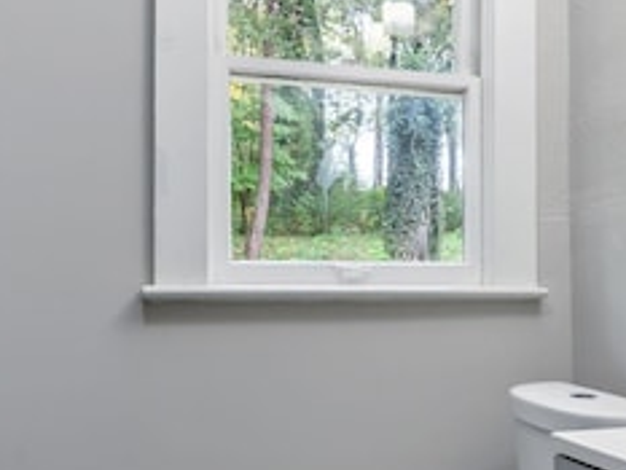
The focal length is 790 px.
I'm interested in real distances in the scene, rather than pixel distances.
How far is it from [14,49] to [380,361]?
3.33 ft

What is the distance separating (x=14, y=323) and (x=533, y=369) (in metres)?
1.18

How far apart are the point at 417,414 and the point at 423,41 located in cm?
92

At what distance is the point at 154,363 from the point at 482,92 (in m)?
1.01

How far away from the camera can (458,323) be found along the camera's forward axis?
6.17 ft

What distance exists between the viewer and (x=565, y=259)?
6.44 ft

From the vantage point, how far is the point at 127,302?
1.72 metres

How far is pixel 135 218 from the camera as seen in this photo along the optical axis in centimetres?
173

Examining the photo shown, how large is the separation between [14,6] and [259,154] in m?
0.57

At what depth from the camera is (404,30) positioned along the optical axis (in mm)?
1968

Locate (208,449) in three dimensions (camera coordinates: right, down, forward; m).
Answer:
(-0.22, 0.47, 1.74)

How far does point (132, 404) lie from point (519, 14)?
1284 mm

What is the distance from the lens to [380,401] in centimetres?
183

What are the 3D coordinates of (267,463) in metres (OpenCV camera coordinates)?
(-0.09, 0.51, 1.77)

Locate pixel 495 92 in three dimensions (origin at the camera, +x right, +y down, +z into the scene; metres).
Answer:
(0.45, -0.35, 1.92)

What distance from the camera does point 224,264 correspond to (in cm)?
180

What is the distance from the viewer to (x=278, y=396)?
177 centimetres

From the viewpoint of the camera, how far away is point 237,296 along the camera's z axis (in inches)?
68.0
